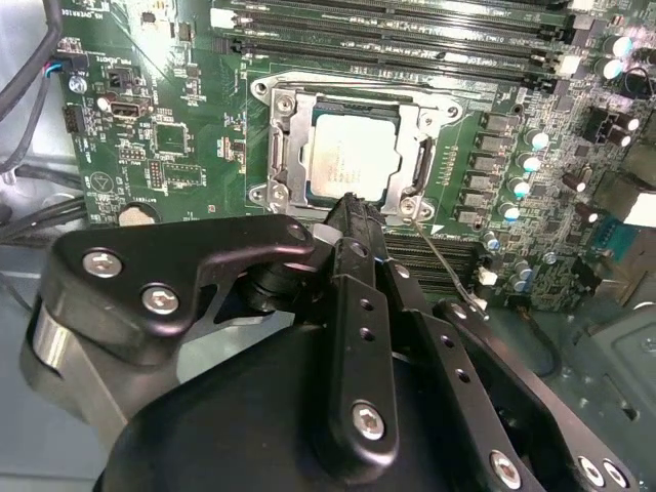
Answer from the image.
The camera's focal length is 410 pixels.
what is distance of the spot at (524, 48) to the camera
Give it in centimeters. Digits only.
Answer:
18.1
Camera distance of the spot at (527, 81) (centimeters)? Digits only.
Answer:
18.8
does the spot at (204, 56) sit closer to the lens than the spot at (168, 455) does
Write 1 for yes and 0 for no.
Answer:
0
